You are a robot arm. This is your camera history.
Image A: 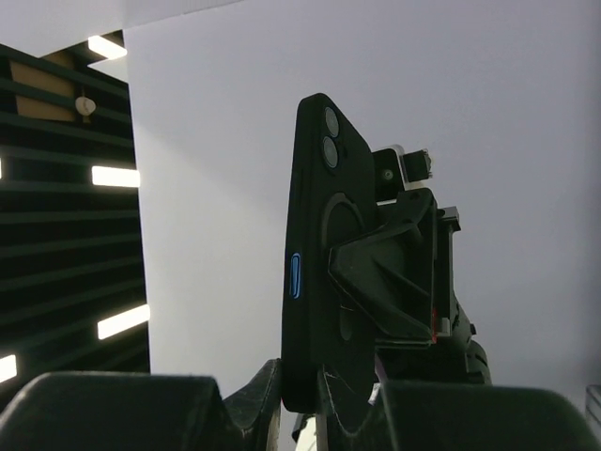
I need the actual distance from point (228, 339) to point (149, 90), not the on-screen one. 52.6 cm
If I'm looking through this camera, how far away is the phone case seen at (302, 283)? 15.6 cm
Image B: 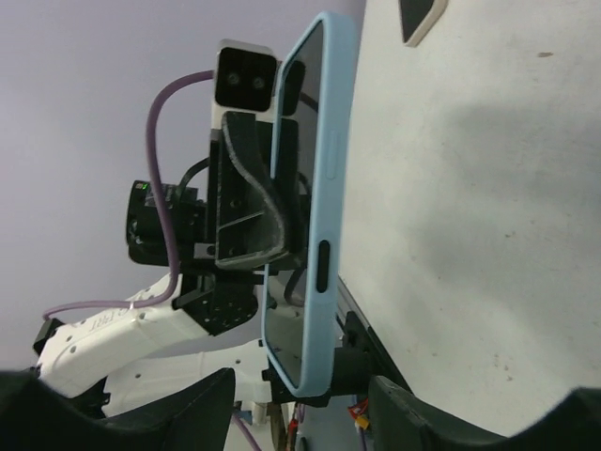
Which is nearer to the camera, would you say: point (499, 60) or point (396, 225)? Point (499, 60)
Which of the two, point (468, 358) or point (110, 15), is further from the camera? Point (110, 15)
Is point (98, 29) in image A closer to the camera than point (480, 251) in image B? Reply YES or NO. NO
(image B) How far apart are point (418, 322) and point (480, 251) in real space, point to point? 12.4 cm
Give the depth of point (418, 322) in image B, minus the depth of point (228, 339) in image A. -34.2 cm
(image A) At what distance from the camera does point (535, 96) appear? 60.7 cm
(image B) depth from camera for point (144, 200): 30.1 cm
